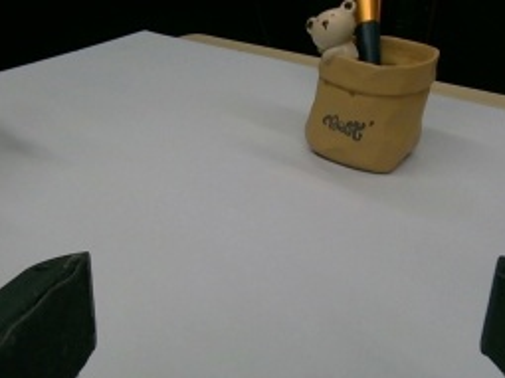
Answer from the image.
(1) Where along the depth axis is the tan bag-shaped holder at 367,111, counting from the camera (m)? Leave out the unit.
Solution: 0.285
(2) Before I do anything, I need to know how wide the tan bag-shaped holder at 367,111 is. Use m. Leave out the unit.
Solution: 0.072
